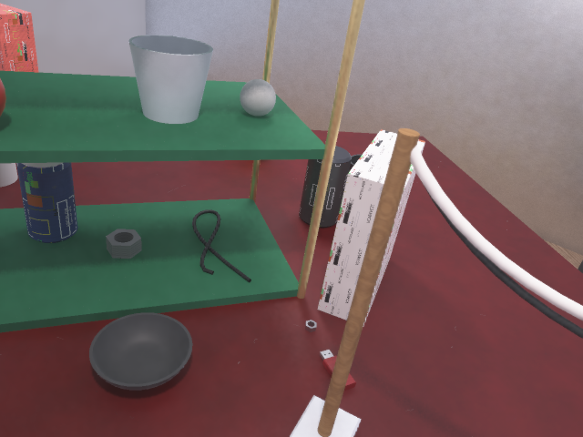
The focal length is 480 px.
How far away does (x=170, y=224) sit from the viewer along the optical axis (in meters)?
0.702

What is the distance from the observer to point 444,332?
601 mm

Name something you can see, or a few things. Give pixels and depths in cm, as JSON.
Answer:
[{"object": "can", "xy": [332, 191], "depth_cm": 73.9}, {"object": "cup", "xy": [170, 76], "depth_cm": 48.1}, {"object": "jar", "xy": [48, 200], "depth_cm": 58.7}]

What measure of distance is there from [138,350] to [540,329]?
51.0 centimetres

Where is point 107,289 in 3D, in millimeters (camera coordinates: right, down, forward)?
(-218, 84, 565)

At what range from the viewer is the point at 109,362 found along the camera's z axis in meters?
0.480

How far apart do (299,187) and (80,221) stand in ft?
1.266

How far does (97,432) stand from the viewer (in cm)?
42.2

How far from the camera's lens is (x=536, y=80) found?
2.428 m

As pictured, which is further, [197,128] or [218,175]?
[218,175]

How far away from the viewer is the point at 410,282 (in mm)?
683

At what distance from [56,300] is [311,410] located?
0.308m

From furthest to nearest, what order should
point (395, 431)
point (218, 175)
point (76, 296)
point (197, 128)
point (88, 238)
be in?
1. point (218, 175)
2. point (88, 238)
3. point (76, 296)
4. point (197, 128)
5. point (395, 431)

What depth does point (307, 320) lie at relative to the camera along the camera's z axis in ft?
1.883

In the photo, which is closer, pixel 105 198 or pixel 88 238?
pixel 88 238

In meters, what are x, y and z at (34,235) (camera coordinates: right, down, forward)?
(-0.330, 0.022, 0.612)

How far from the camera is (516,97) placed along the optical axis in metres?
2.512

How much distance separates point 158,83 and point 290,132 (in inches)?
5.95
